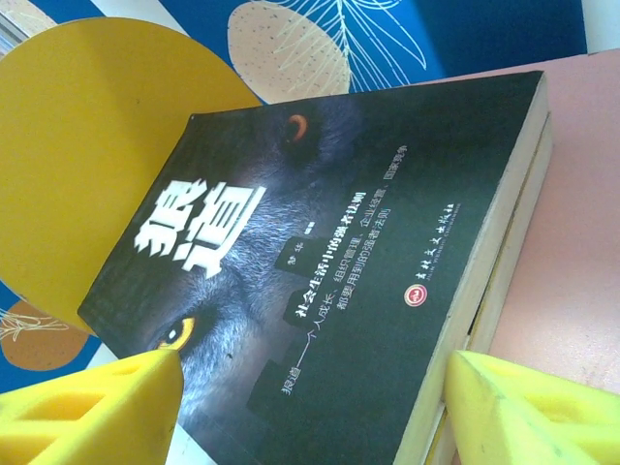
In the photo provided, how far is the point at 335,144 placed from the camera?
0.488ft

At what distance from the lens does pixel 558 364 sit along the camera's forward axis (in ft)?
0.32

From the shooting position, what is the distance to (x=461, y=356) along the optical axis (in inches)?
3.37

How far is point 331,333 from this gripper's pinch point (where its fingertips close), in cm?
1.6

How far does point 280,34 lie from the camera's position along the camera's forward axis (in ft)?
1.41

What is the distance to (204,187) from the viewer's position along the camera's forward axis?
19.7cm

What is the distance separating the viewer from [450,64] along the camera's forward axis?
371 millimetres

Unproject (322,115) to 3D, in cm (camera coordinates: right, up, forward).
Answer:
(0.6, 5.0, 16.4)

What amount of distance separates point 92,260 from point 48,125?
0.08 meters

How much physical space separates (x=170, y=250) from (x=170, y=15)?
42.3 cm

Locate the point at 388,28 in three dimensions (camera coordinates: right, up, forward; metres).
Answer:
(0.079, 0.198, 0.367)

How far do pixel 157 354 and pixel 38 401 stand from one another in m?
0.02

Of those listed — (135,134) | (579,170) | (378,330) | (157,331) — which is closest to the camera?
(378,330)

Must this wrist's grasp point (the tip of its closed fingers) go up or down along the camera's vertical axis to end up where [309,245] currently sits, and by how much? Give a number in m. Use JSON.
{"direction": "up", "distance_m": 0.029}

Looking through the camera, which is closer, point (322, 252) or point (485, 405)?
point (485, 405)

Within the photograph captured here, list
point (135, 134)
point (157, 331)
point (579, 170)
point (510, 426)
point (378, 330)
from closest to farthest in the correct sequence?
point (510, 426) → point (378, 330) → point (579, 170) → point (157, 331) → point (135, 134)

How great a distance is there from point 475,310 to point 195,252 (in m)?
0.12

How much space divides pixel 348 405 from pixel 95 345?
2.908 ft

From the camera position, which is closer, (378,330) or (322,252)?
(378,330)

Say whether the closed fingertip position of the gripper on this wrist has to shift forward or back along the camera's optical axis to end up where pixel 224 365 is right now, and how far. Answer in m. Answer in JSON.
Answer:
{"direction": "forward", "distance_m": 0.032}

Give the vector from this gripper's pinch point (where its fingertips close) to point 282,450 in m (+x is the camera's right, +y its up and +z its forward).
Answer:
(-0.008, -0.023, 0.004)

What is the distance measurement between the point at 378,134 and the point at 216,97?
0.17 meters

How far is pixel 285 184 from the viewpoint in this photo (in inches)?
6.15

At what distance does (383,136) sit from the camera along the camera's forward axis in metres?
0.14

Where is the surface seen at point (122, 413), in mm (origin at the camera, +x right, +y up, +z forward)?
(-33, -32, 67)

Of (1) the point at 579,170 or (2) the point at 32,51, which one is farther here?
(2) the point at 32,51

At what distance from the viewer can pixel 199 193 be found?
19.9cm
